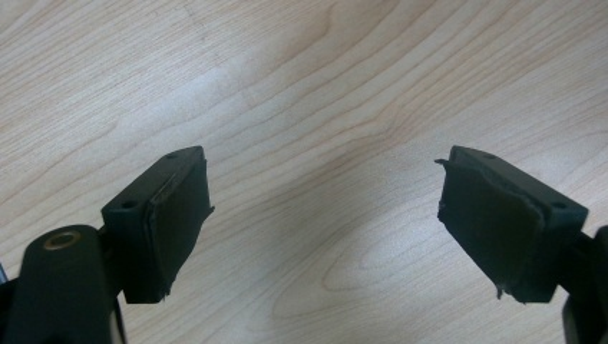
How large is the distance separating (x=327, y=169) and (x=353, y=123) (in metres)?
0.028

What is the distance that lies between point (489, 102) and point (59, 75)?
23.5 centimetres

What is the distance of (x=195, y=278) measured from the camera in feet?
0.533

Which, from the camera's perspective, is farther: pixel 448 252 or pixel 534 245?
pixel 448 252

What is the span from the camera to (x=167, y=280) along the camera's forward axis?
0.077 m

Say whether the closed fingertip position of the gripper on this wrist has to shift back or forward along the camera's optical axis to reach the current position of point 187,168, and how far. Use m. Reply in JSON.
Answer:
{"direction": "back", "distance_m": 0.019}

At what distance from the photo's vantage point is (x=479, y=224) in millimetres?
87

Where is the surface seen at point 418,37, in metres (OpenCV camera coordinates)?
(0.062, -0.073, 0.168)

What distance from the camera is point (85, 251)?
0.065m

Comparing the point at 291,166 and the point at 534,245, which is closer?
the point at 534,245

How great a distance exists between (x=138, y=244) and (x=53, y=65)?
0.533 ft

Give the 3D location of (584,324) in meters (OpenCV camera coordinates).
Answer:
(0.056, 0.030, 0.062)

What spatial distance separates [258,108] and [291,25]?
50 millimetres

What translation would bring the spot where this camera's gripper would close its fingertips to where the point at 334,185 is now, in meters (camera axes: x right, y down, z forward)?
(0.006, 0.005, 0.052)

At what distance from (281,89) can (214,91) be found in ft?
0.120

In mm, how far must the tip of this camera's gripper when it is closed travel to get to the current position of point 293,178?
55

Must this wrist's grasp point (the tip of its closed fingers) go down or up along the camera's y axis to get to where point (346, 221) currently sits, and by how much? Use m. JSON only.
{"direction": "down", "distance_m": 0.024}

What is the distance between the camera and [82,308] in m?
0.051

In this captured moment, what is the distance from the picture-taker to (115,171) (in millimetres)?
167

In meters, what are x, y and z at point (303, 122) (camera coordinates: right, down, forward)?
(-0.001, -0.027, 0.166)

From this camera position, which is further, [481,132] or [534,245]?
[481,132]

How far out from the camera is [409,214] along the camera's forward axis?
162 millimetres

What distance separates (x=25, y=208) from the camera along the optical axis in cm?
16.8

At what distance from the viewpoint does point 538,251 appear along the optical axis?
0.069m

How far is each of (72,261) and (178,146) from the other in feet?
0.367
